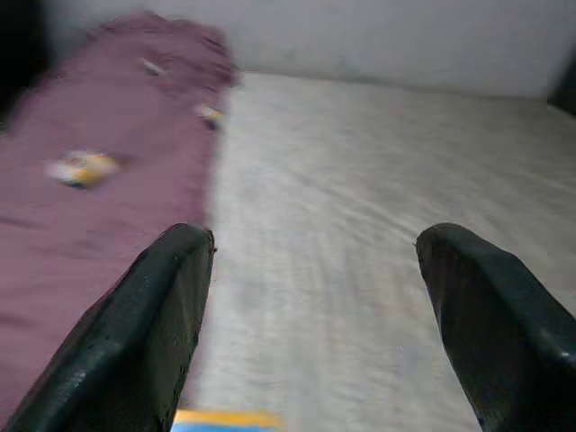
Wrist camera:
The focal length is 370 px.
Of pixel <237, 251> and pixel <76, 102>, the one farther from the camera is pixel <76, 102>.
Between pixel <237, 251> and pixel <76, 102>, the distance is five hundred eighty-seven millimetres.
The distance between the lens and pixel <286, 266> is five hundred eighty-three millimetres.
